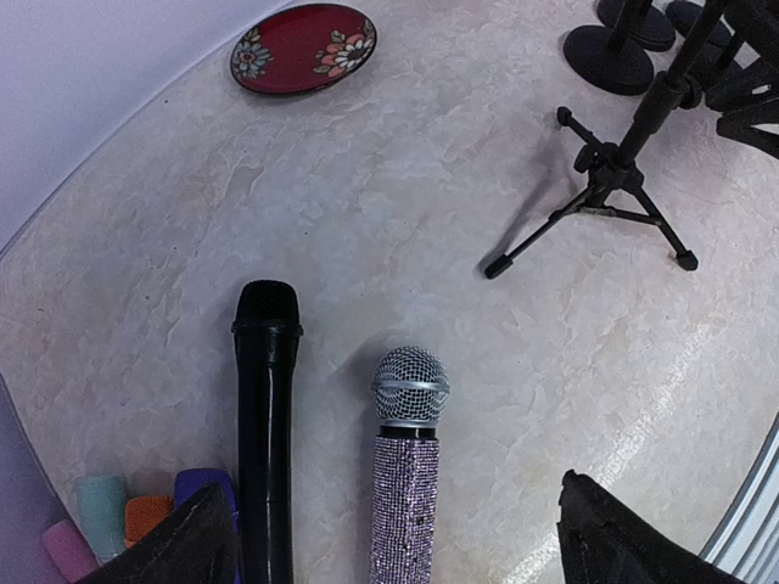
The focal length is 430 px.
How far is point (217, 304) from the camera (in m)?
0.33
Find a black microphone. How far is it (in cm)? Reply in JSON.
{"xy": [265, 327], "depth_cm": 27.1}
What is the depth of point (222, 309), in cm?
32.6
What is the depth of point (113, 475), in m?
0.28
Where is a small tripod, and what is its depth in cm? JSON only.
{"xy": [612, 170], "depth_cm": 27.0}
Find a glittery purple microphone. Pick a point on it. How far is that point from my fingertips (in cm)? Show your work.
Where the fingertips would meet: pixel (396, 505), depth ≈ 9.4 cm
Glittery purple microphone: pixel (409, 386), depth ≈ 25.1 cm
Ahead = object depth − fingertip depth = 25.1 − 9.4 = 15.7 cm
Right of the fingertips ≈ 1.0 cm
Down from the fingertips ≈ 0.4 cm
Total distance = √(ahead² + right² + down²) = √(15.7² + 1.0² + 0.4²) = 15.7 cm
